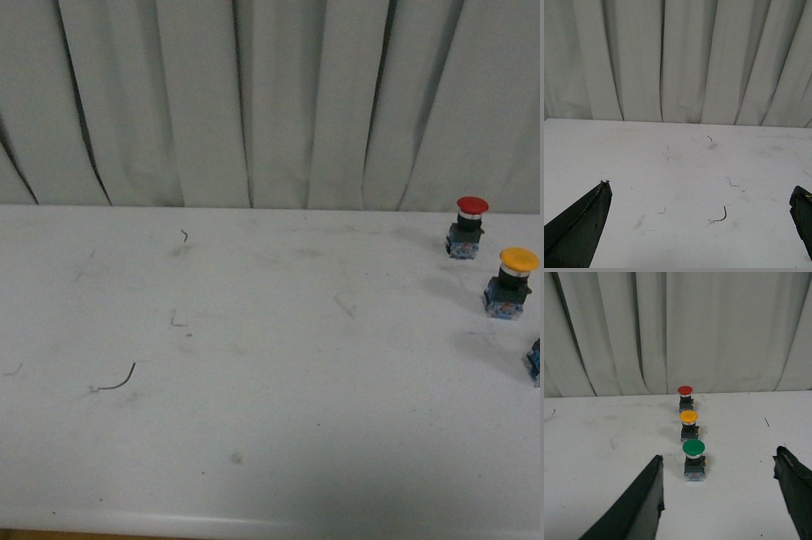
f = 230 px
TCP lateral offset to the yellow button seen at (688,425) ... Left by 1.5 centimeters
